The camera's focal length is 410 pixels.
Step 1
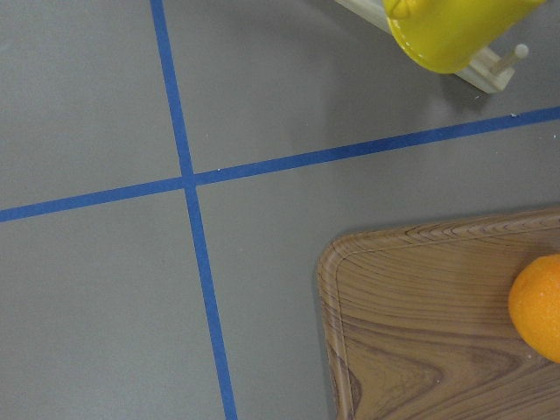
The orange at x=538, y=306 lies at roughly 26.5 cm from the camera.
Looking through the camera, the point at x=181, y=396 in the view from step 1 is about 34.5 cm away.
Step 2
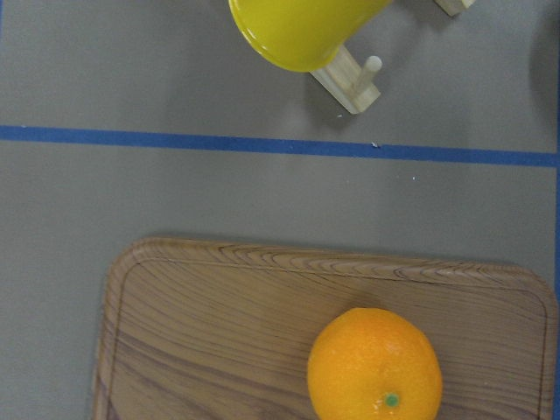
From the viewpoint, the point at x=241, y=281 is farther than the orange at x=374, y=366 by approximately 5.6 cm.
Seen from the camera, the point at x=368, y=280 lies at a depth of 26.7 cm.
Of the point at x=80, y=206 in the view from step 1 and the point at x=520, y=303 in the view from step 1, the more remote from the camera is the point at x=80, y=206 in the view from step 1.
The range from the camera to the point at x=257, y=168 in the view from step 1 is 33.6 cm.
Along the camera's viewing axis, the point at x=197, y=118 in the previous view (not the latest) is 33.7 cm out.
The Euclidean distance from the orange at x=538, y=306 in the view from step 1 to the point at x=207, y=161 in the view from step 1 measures 26.2 cm.
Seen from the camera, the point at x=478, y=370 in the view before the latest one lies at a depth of 31.5 cm.
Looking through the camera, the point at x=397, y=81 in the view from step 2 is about 28.7 cm away.
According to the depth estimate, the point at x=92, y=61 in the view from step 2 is 27.9 cm from the camera.
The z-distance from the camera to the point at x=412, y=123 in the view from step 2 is 28.6 cm.
